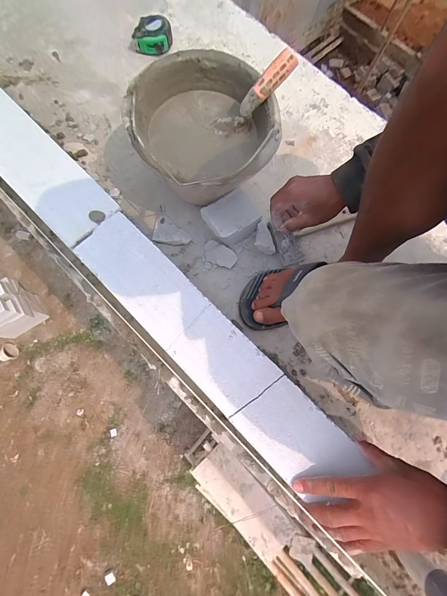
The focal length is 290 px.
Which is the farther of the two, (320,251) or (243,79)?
(320,251)

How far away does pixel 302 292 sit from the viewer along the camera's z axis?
1.056 ft

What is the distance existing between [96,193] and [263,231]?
0.29 m

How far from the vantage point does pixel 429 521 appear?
0.959 feet

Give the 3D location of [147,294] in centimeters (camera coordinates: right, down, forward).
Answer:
(-10.8, -0.5, 40.9)

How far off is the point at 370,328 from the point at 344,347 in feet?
0.10

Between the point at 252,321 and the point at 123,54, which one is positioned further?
the point at 123,54

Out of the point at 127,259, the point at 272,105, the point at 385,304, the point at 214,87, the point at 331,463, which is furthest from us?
the point at 214,87

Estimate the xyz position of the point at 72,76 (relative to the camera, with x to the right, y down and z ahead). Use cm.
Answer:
(-34.0, -50.0, 65.5)

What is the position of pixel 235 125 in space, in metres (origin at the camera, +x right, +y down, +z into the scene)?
(0.023, -0.316, 0.529)

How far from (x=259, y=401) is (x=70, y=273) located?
0.41 metres

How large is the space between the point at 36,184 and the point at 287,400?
495 mm

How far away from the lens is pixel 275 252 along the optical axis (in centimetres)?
57.7

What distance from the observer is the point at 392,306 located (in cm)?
27.7

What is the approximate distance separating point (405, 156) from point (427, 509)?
344mm

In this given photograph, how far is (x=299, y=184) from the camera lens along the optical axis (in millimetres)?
431

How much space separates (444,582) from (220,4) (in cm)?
116.6

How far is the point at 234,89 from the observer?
52.6 centimetres

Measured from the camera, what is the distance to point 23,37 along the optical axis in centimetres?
67.9

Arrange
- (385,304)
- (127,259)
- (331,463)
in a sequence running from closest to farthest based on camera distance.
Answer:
(385,304)
(331,463)
(127,259)

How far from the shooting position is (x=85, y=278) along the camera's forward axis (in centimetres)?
53.3

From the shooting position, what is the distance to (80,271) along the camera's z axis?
531mm

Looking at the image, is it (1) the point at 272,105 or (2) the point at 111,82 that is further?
(2) the point at 111,82
